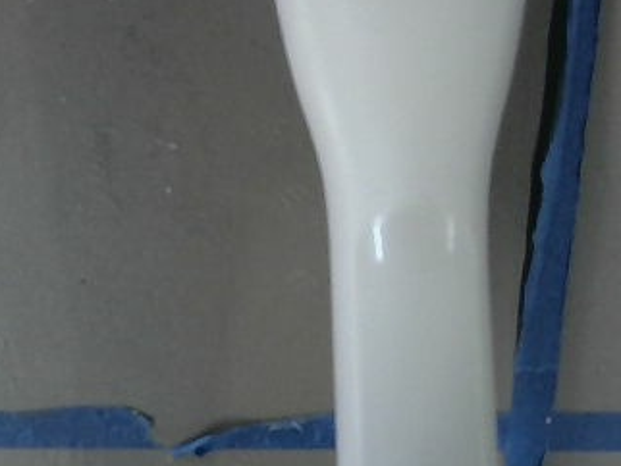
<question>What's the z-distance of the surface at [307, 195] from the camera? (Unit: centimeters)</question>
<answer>Around 18.3 centimeters</answer>
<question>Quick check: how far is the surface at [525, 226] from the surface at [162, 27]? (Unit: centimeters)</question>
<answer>Around 8.3 centimeters</answer>
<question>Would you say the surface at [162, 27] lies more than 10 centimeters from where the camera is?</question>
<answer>Yes</answer>
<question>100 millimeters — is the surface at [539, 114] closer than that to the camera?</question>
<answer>No</answer>
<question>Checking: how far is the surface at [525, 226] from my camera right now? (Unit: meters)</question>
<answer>Around 0.185 meters</answer>
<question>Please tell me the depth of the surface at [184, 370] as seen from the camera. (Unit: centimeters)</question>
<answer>Around 19.2 centimeters</answer>
